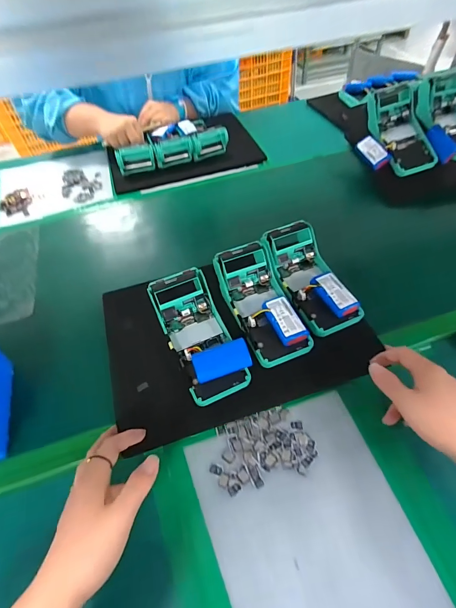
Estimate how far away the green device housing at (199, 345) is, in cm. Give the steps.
Edge pixels: (175, 273), (230, 395)
Real size ≈ 17.0 cm
Size in pixels = √((230 - 175)² + (395 - 273)²) = 134 px
Focal length ≈ 330 px
Depth = focal length · real size / size in pixels = 330 · 17.0 / 134 = 41.9 cm
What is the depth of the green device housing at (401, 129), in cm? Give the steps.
Edge pixels: (386, 87), (413, 175)
Real size ≈ 17.9 cm
Size in pixels = √((413 - 386)² + (175 - 87)²) = 92 px
Depth = focal length · real size / size in pixels = 330 · 17.9 / 92 = 64.2 cm
